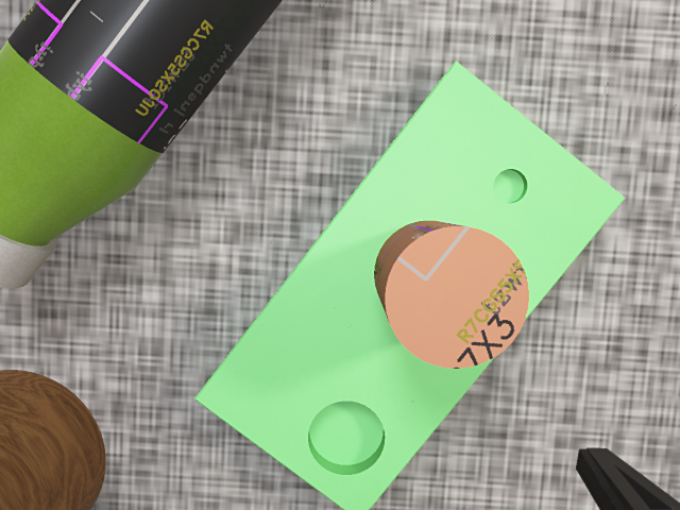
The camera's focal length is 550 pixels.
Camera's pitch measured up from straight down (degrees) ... 5°
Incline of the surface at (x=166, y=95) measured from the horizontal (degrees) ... 59°
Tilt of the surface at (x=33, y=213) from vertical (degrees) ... 44°
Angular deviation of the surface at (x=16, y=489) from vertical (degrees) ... 2°
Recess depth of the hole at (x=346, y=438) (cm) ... 0.6 cm
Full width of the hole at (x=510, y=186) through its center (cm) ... 0.9 cm
